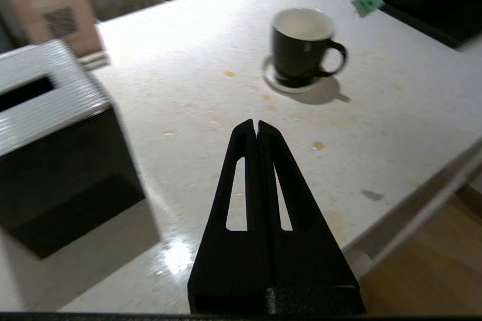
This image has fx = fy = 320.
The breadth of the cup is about 10 centimeters.
